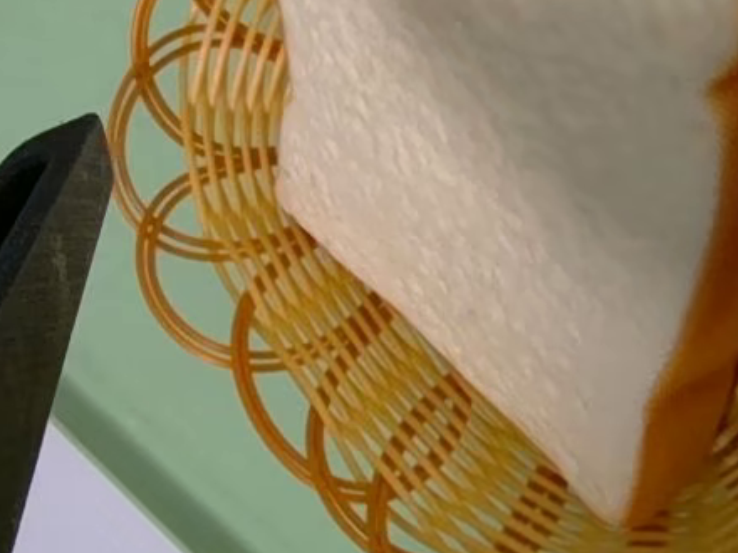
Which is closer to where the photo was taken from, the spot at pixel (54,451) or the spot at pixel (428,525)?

the spot at pixel (428,525)

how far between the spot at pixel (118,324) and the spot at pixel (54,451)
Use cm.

about 6.5 cm

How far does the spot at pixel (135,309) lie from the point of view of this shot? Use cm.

about 34.7 cm

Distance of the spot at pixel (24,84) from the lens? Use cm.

about 37.7 cm

